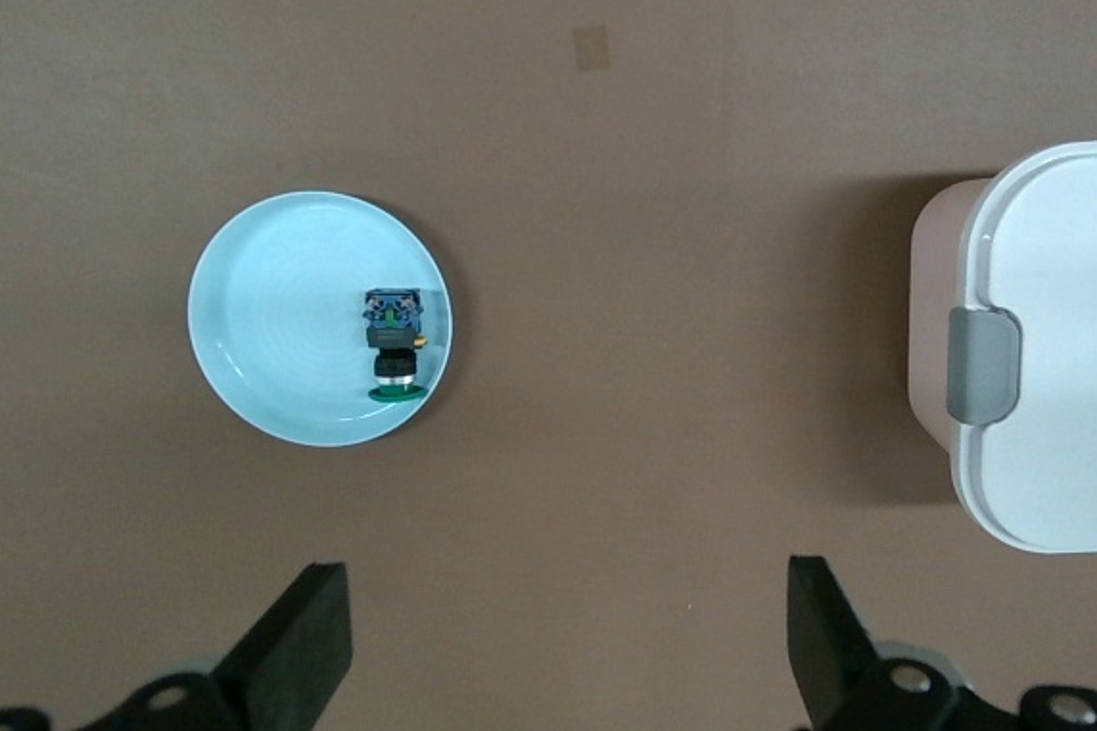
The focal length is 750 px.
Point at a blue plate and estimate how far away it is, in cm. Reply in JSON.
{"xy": [282, 277], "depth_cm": 53.2}
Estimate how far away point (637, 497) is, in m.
0.57
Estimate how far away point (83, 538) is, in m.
0.56
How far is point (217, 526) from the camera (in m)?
0.56
